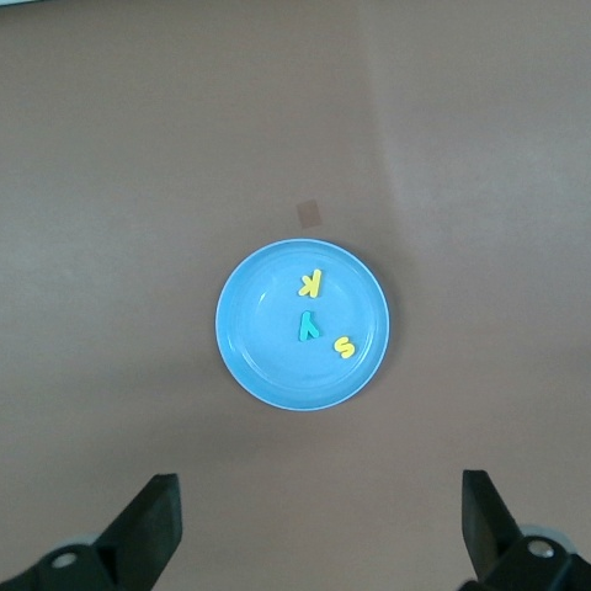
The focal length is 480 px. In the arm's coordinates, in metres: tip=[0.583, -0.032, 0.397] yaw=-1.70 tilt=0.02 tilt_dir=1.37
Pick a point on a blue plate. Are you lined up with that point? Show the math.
Blue plate: at (257, 339)
Where the gripper would land: (351, 324)
Error right in the picture ≈ -0.111 m
Error up in the picture ≈ -0.015 m
Picture right, in the arm's axes = (cos(yaw), sin(yaw)) = (cos(-1.70), sin(-1.70)) = (-0.129, -0.992)
Picture up, in the arm's axes = (-sin(yaw), cos(yaw)) = (0.992, -0.129)
Move = error right · picture right + error up · picture up = -0.111 · (-0.129, -0.992) + (-0.015) · (0.992, -0.129) = (-0.001, 0.112) m
Target = tip + move = (0.583, -0.032) + (-0.001, 0.112) = (0.582, 0.080) m
Length of the move = √((-0.001)² + 0.112²) = 0.112 m
Lined up (within 0.02 m)? 0.112 ≥ 0.02, so no
